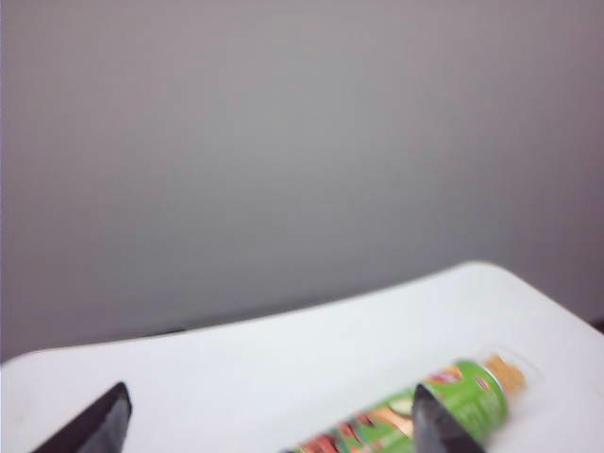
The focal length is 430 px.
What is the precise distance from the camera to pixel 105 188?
0.725m

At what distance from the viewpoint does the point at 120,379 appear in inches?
17.34

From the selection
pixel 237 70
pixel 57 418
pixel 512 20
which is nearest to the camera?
pixel 57 418

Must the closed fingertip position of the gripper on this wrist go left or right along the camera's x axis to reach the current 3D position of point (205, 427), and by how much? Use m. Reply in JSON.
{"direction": "left", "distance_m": 0.088}

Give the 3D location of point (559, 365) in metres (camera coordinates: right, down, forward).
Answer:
(0.297, 0.165, 0.514)

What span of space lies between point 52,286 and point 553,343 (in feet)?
2.623

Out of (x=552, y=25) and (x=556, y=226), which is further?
(x=556, y=226)

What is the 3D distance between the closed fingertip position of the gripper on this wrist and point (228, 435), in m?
0.341

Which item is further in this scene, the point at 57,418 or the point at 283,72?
the point at 283,72

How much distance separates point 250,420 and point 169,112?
20.04 inches

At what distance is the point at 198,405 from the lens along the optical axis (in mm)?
420

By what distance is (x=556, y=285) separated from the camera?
4.329 ft

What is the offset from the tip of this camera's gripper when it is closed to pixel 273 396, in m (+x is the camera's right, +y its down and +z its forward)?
(-0.028, 0.134, 0.341)

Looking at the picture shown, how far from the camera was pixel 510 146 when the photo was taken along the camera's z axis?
3.323ft

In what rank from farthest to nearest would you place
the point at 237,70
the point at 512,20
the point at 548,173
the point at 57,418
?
the point at 548,173 > the point at 512,20 > the point at 237,70 > the point at 57,418

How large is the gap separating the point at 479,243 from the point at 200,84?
31.65 inches

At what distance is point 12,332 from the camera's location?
2.530ft

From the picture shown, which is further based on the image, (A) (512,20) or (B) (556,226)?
(B) (556,226)

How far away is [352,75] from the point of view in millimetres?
801

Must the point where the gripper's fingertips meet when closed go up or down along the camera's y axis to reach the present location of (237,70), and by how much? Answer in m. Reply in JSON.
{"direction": "up", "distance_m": 0.301}

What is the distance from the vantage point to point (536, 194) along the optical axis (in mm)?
1117

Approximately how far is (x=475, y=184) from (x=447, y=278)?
0.439m

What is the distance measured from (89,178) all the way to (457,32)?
0.721 meters

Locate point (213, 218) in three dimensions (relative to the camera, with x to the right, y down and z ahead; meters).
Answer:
(-0.187, -0.018, 0.831)

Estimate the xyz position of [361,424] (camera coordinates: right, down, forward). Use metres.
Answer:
(0.040, 0.153, 0.335)

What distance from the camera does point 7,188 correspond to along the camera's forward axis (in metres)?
0.662

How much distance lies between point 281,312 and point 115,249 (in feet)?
1.336
